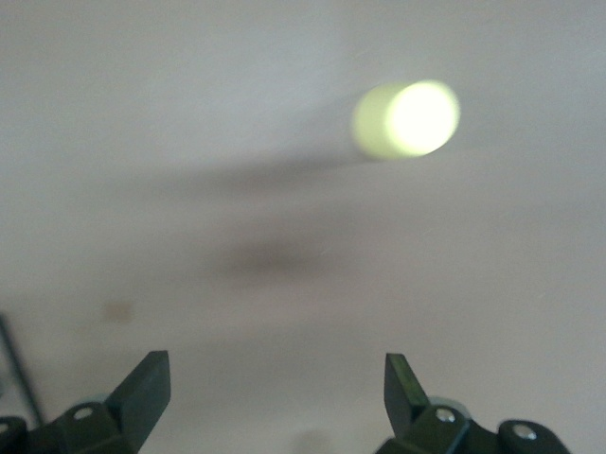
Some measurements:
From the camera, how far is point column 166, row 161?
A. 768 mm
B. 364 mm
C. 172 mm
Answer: B
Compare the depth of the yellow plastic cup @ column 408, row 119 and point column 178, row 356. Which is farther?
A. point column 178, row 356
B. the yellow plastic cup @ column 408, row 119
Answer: A
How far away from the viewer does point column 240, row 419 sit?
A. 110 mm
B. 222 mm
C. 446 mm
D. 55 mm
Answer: C
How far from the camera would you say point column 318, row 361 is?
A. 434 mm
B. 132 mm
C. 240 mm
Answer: A
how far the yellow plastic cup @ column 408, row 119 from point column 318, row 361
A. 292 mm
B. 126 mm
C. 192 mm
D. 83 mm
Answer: A
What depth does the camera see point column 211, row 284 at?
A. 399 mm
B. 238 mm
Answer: A
